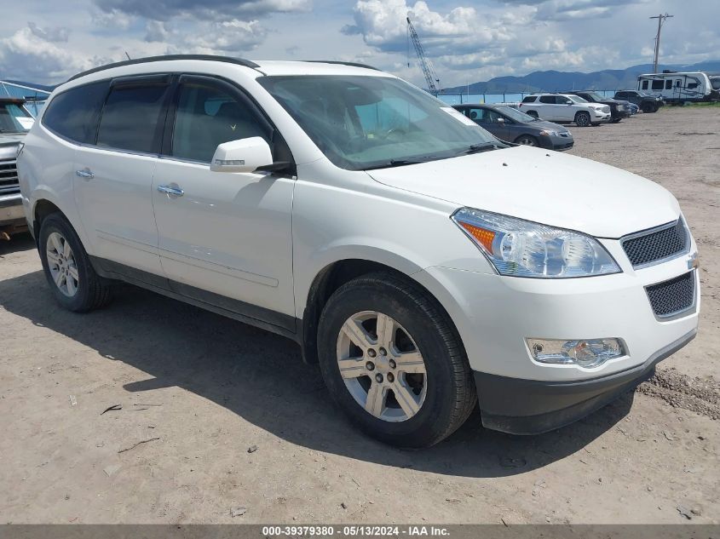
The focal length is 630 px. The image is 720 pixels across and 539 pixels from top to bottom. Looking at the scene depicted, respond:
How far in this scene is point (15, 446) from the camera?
3.32m

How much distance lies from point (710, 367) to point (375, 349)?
2.20m

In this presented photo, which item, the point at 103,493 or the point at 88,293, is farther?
the point at 88,293

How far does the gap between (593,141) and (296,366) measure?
19.9 metres

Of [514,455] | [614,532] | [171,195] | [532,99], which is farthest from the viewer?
[532,99]

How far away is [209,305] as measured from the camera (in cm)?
399

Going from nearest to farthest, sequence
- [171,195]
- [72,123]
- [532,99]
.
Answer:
[171,195]
[72,123]
[532,99]

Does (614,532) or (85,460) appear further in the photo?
(85,460)

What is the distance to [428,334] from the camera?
110 inches

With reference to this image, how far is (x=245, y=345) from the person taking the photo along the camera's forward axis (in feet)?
14.8

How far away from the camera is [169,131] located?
404 cm

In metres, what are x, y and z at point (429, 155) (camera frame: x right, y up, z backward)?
(0.39, 0.64, -3.53)

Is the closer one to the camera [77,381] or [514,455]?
[514,455]

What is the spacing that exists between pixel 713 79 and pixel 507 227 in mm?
54296

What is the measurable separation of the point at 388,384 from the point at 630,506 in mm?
1171

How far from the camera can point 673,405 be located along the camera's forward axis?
344 cm

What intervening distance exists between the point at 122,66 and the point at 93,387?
2.34 m

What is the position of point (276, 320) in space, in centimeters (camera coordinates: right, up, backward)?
(-48, -29, -356)

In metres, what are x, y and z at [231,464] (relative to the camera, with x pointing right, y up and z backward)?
(-0.63, -0.95, -3.06)

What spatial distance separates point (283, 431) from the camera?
3355mm

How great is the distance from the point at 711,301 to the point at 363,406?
10.6ft

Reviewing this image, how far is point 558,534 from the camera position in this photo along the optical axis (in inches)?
98.9

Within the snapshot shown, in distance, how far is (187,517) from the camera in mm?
2693
